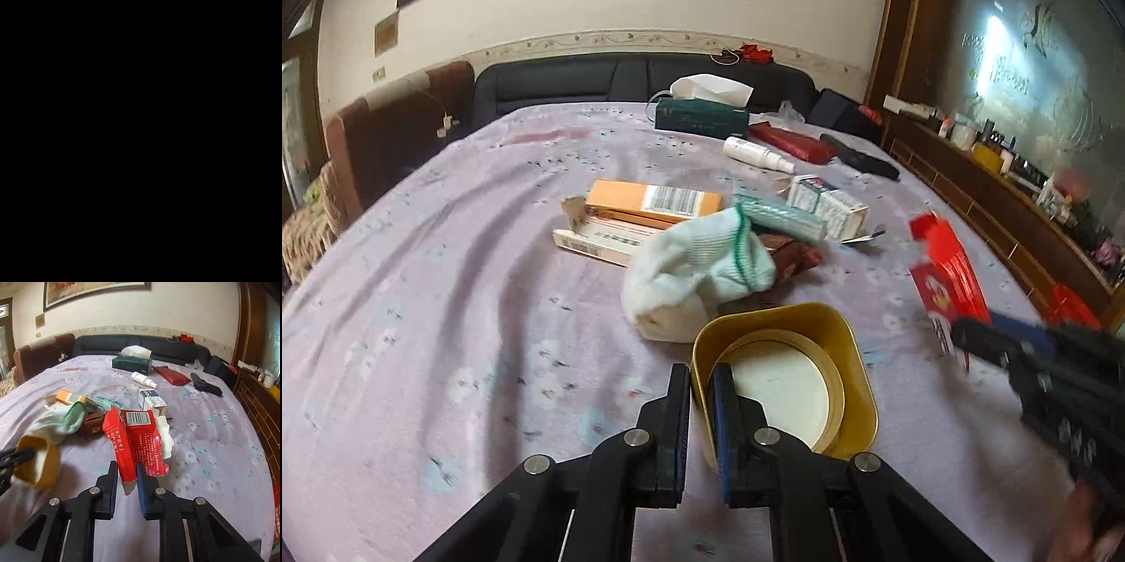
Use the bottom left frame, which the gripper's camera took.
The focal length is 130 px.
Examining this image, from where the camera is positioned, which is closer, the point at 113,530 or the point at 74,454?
the point at 113,530

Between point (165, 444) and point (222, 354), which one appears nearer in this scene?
point (165, 444)

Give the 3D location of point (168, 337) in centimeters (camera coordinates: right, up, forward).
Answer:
(37.4, 103.1, 135.8)

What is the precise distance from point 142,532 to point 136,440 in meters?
0.109

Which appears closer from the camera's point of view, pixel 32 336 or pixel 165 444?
pixel 165 444

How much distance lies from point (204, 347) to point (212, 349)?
0.186m

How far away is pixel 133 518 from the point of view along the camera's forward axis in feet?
0.414

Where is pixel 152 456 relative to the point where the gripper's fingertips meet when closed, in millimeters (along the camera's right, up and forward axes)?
(26, 11, 3)

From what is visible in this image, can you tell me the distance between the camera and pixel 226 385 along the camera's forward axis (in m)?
0.544

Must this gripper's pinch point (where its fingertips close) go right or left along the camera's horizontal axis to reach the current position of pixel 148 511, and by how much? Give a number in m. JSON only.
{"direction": "right", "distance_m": 0.019}

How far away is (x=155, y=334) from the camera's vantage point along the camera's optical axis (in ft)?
4.665

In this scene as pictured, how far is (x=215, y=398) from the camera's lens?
39.3 cm

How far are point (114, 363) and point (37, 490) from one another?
476mm

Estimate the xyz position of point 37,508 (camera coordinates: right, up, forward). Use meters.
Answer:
(-0.132, -0.114, 0.105)

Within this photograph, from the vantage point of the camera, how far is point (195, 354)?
49.41 inches

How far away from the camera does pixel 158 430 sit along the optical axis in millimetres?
147

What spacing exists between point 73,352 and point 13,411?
166.3 cm

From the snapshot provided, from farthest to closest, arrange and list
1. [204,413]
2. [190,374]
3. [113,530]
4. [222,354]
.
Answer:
1. [222,354]
2. [190,374]
3. [204,413]
4. [113,530]

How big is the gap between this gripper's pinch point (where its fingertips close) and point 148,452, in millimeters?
27

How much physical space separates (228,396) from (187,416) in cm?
29.3

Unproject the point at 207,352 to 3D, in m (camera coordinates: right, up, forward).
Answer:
(0.801, 0.811, 1.232)

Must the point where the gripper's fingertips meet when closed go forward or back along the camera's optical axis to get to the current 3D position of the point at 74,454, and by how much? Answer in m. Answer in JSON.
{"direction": "forward", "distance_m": 0.060}

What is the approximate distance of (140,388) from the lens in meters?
0.371

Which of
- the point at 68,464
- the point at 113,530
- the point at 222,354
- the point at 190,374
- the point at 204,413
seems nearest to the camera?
the point at 113,530

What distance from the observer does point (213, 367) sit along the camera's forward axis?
1093 mm

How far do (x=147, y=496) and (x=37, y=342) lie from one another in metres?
1.907

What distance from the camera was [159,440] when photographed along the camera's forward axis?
0.443ft
